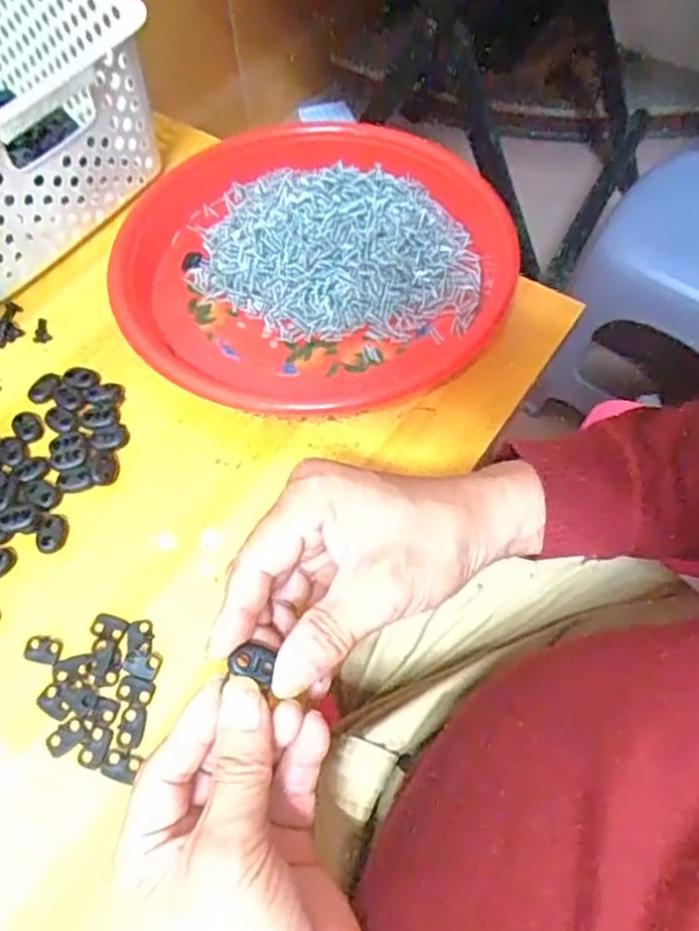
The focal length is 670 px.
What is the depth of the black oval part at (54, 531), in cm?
36.3
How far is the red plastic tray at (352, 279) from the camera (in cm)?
43.6
